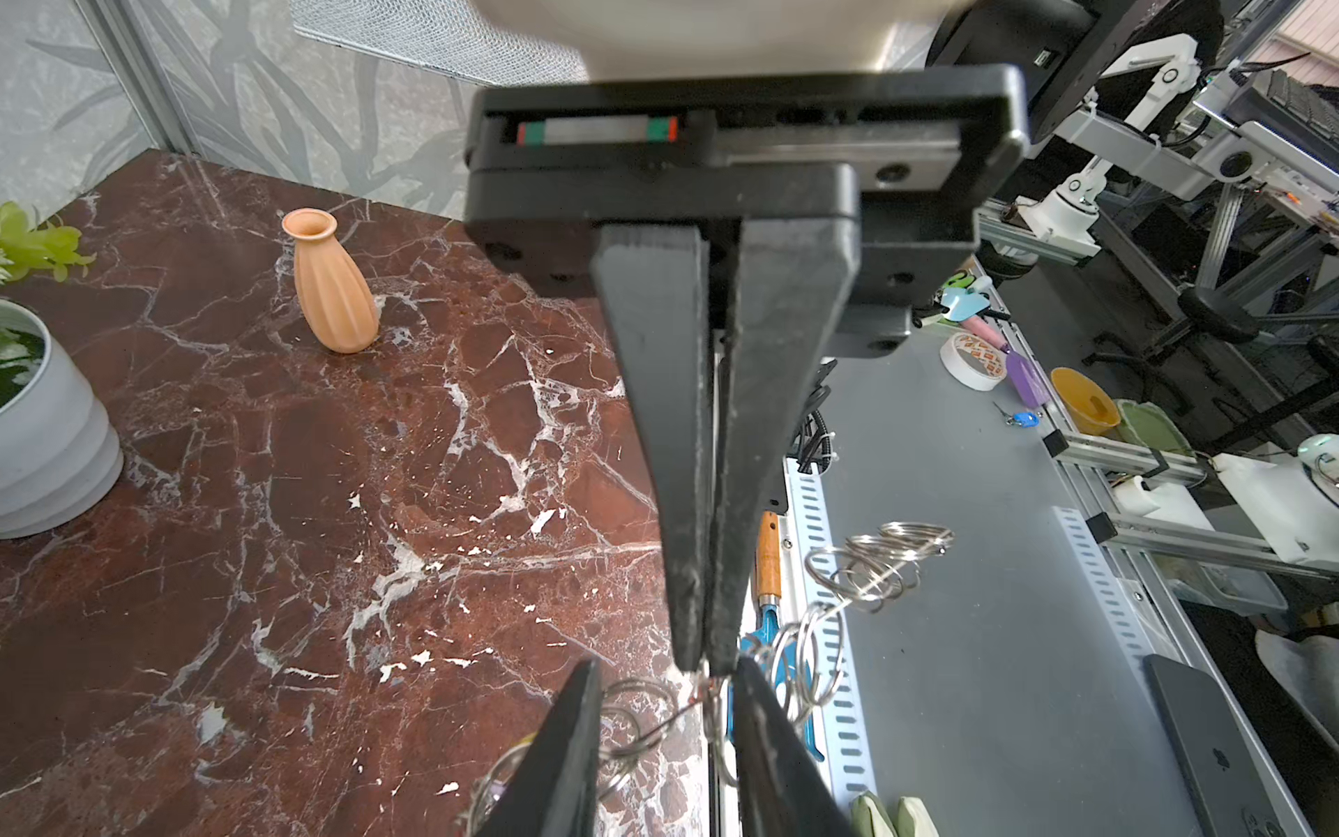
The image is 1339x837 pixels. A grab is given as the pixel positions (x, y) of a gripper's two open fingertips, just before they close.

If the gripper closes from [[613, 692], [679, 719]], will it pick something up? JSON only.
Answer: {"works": false, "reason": "slips"}

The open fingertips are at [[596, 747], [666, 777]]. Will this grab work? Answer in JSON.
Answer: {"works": true}

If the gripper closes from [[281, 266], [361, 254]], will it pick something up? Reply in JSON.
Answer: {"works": true}

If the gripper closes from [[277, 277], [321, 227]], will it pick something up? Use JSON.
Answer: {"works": true}

